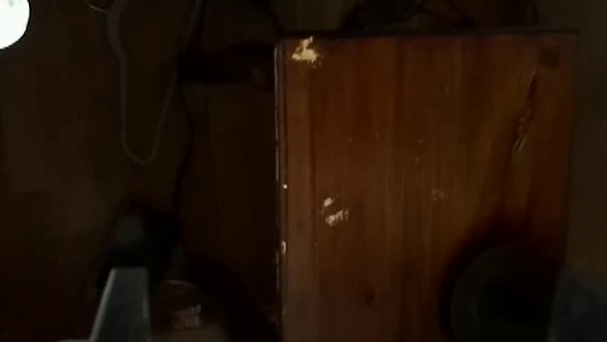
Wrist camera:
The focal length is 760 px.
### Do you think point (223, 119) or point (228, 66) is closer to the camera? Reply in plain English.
Comparing how far point (223, 119) and point (228, 66) are from the camera, the nearer is point (228, 66).

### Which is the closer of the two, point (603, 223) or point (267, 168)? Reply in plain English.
Measured from the camera, the closer of point (603, 223) and point (267, 168) is point (267, 168).

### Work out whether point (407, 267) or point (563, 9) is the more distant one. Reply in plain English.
For point (407, 267) versus point (563, 9), the deeper object is point (563, 9).

